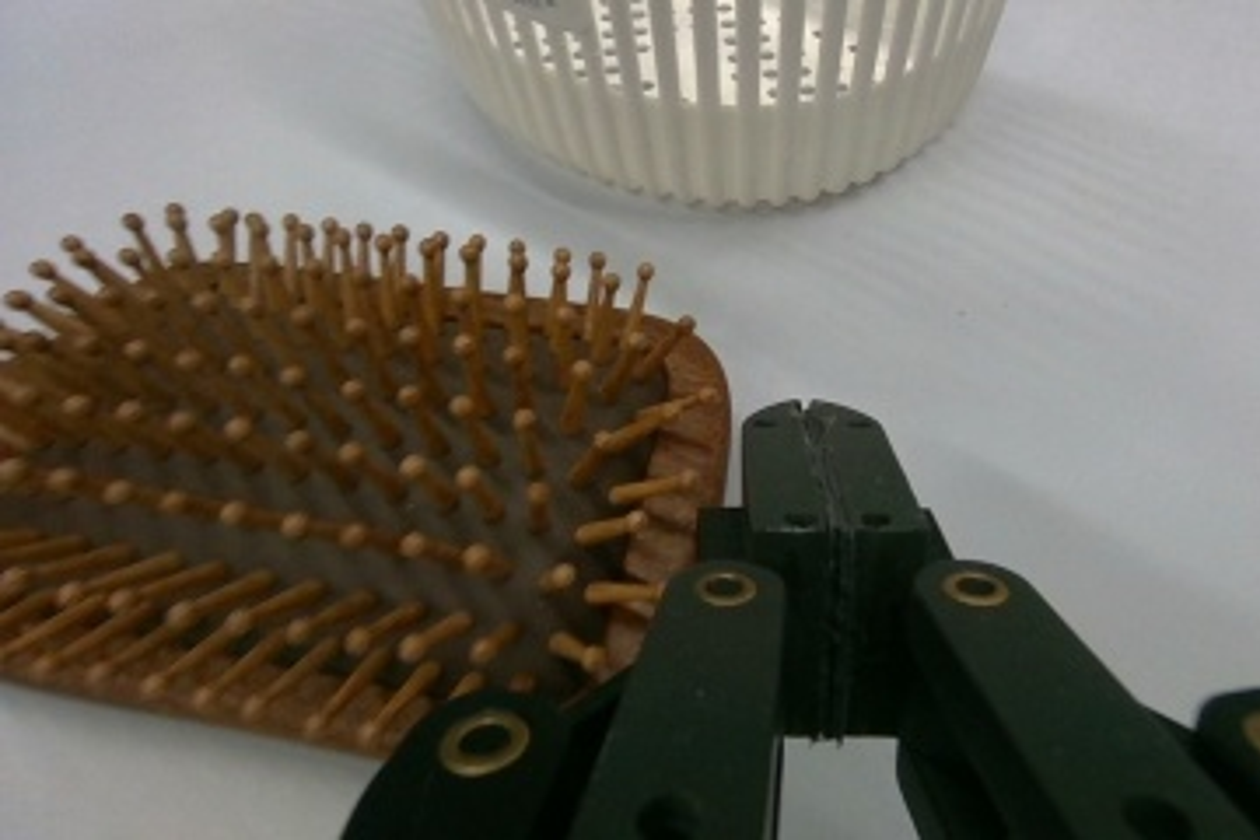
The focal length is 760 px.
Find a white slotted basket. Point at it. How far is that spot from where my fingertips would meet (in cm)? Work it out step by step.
Where the fingertips would meet: pixel (800, 464), depth: about 11.2 cm
White slotted basket: pixel (743, 103), depth: about 14.9 cm
Ahead = object depth - fingertip depth = 14.9 - 11.2 = 3.7 cm
Right of the fingertips: about -0.8 cm
Down from the fingertips: about -6.9 cm
Distance = sqrt(ahead^2 + right^2 + down^2) = sqrt(3.7^2 + (-0.8)^2 + (-6.9)^2) = 7.9 cm
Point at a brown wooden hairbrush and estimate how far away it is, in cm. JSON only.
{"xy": [362, 467], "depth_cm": 10.3}
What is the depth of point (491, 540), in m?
0.104
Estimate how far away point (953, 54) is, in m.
0.164
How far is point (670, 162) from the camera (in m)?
0.163
